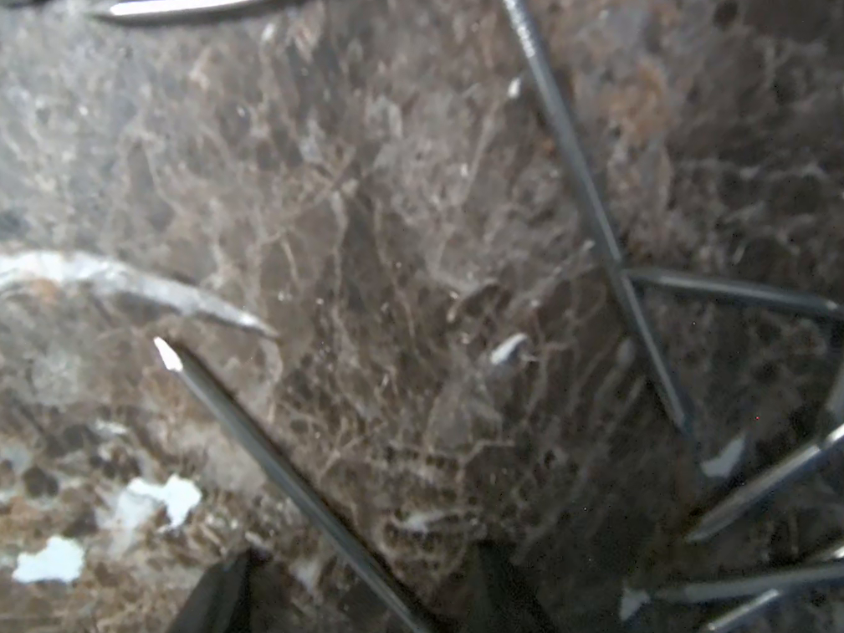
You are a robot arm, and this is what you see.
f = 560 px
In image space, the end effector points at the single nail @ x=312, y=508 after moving up.
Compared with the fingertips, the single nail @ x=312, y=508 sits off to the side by 0.007 meters to the left.
